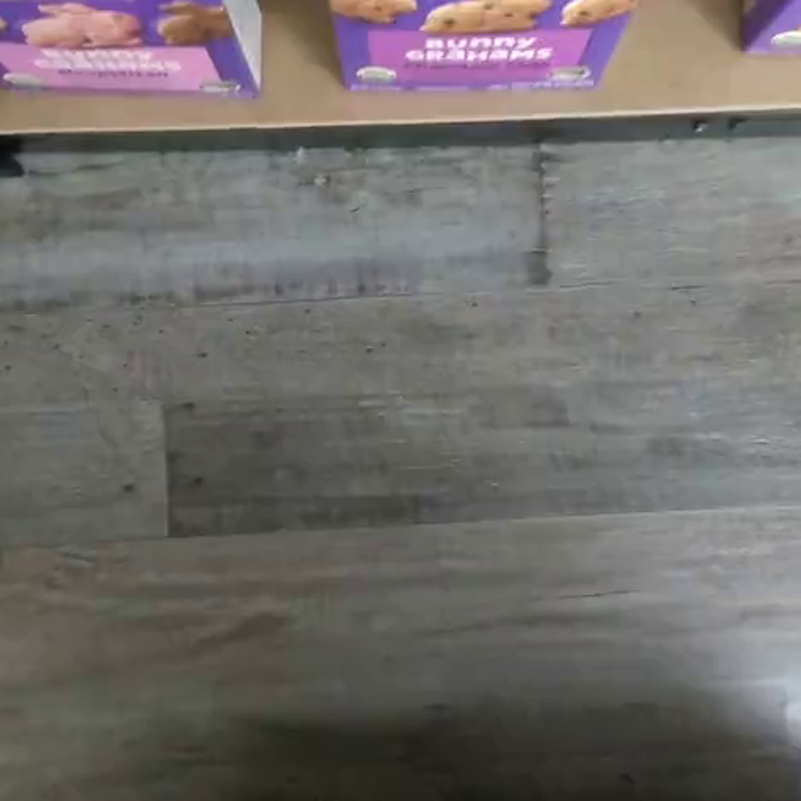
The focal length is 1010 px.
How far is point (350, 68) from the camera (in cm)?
52.9
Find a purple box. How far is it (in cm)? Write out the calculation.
Position in the image: (397, 43)
Edge pixels: (338, 45), (615, 45)
Apparent size = 615 − 338 = 277 px
True size ≈ 13.5 cm
Distance from the camera = focal length × true size ÷ apparent size = 1010 × 13.5 ÷ 277 = 49.2 cm
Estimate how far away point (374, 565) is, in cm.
62.0
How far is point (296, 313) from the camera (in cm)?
62.7
